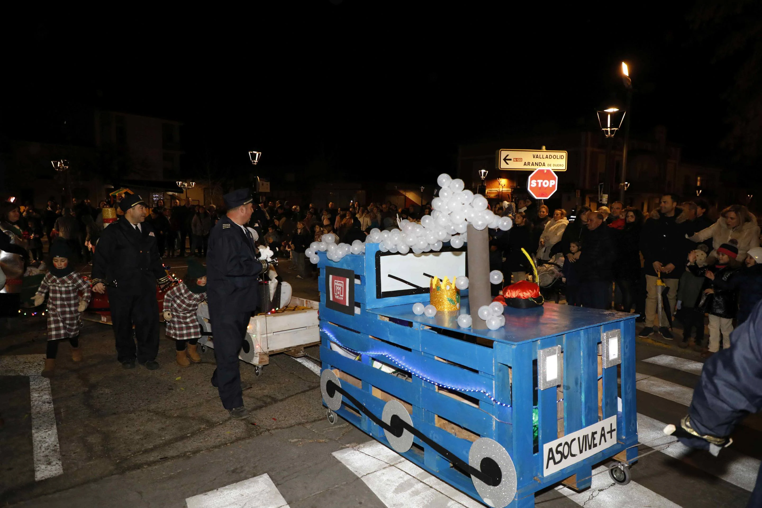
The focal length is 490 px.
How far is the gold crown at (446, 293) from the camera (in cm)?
380.9
